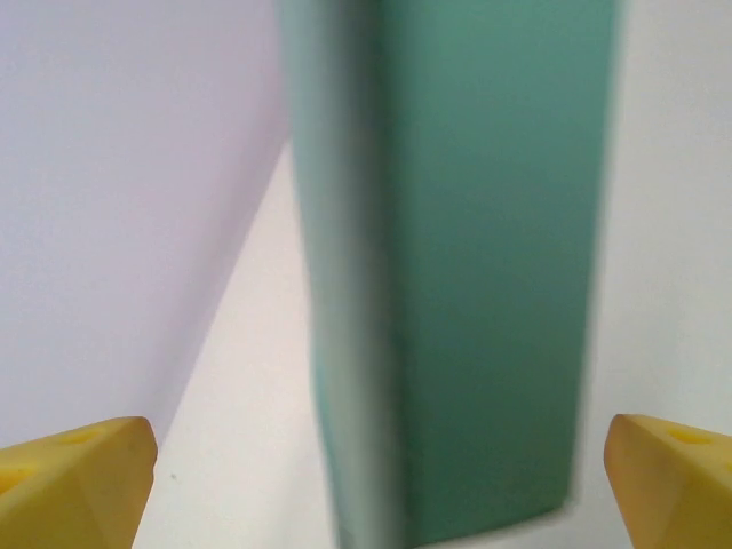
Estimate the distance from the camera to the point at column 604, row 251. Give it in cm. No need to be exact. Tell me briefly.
About 23 centimetres.

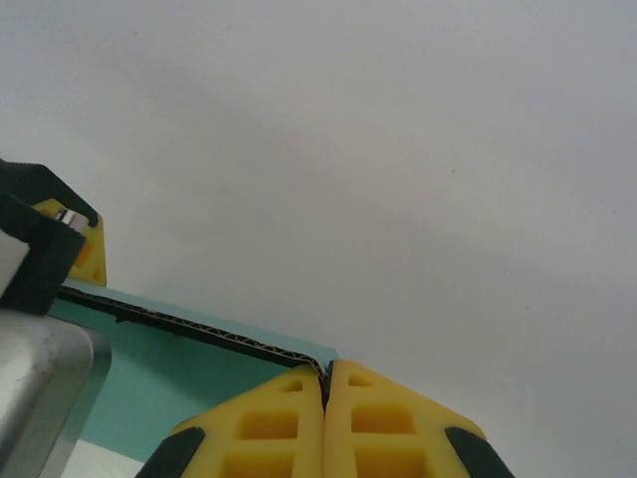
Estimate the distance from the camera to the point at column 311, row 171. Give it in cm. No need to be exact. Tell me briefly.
About 27 centimetres.

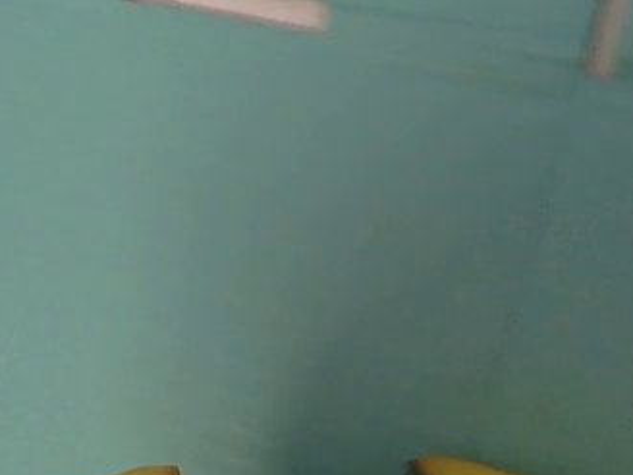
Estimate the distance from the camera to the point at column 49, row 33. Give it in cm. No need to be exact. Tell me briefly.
About 11 centimetres.

